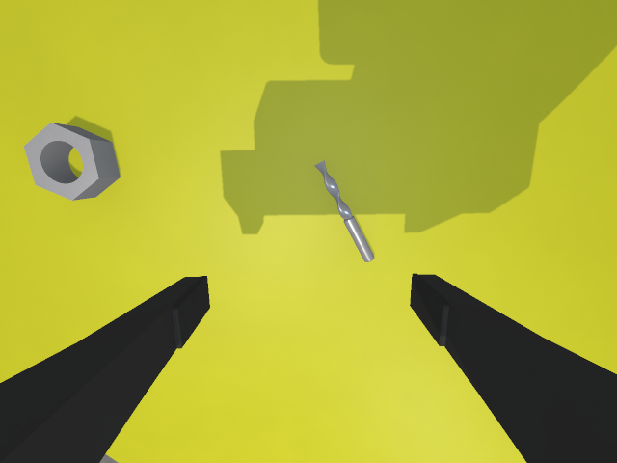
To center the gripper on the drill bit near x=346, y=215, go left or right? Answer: Right.
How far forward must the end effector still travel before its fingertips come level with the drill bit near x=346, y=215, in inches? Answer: Approx. 2.7 inches.
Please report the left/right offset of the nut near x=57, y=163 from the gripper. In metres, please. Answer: 0.156 metres left.
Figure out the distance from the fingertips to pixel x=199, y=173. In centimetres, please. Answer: Approx. 11.4 centimetres.
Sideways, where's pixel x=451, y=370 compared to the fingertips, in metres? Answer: 0.108 metres right.
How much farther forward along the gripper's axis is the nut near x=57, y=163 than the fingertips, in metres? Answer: Approx. 0.064 metres.
